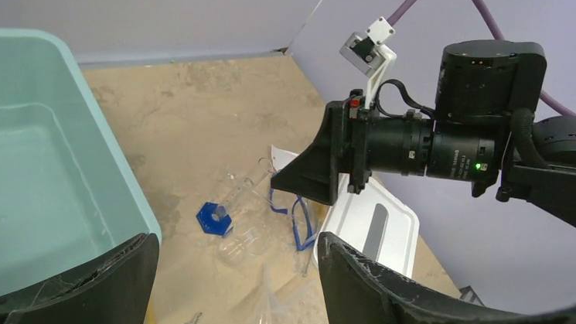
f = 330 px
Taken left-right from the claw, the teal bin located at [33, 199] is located 267 mm left.
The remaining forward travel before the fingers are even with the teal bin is 181 mm.
